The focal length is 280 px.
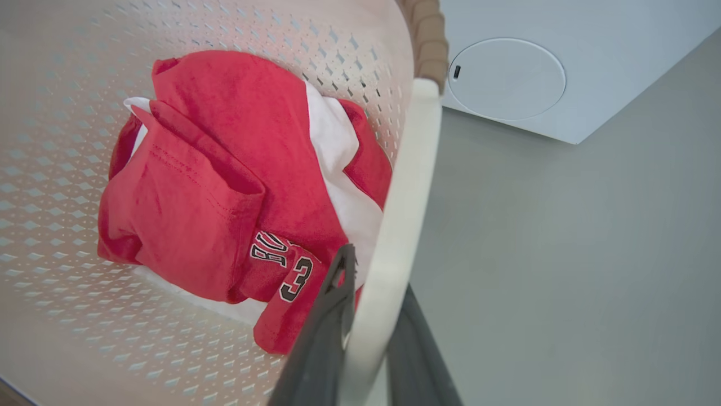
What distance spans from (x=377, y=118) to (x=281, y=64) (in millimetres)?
71

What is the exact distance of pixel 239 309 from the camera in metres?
0.20

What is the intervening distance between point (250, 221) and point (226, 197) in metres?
0.02

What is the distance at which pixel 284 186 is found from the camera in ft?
0.55

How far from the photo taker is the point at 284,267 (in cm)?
17.5

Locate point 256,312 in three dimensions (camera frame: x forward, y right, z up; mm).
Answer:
(201, -76, -80)

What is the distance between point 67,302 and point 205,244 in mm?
113

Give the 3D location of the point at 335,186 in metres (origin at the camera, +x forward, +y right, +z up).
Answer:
(0.166, -0.015, 0.010)

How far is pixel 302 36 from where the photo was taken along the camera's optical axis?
0.511 ft

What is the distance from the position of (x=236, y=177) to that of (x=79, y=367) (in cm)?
13.4

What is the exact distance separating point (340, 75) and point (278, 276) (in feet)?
0.43

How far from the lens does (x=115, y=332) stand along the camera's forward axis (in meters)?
0.17

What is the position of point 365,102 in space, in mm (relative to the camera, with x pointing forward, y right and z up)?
(172, 3, 63)

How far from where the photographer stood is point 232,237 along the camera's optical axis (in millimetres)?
162

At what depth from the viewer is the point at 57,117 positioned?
19.1 cm

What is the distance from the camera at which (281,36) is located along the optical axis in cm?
16.2

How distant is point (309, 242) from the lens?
17.3 centimetres

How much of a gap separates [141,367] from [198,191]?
0.11 meters
